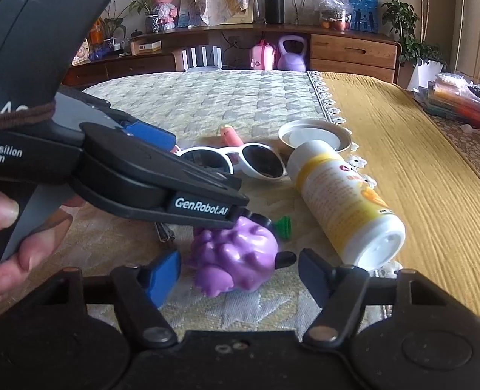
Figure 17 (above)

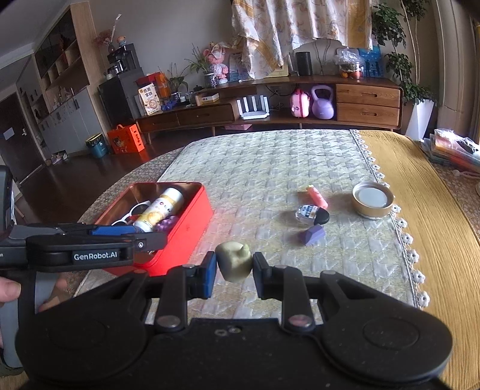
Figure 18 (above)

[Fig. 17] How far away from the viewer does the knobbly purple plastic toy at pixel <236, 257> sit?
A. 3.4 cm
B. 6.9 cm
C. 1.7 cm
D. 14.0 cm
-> D.
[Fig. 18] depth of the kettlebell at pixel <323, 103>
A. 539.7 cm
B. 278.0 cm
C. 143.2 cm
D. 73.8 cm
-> C.
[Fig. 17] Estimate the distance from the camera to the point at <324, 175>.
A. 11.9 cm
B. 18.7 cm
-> B.
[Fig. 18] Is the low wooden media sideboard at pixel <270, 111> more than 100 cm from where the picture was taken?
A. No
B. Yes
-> B.
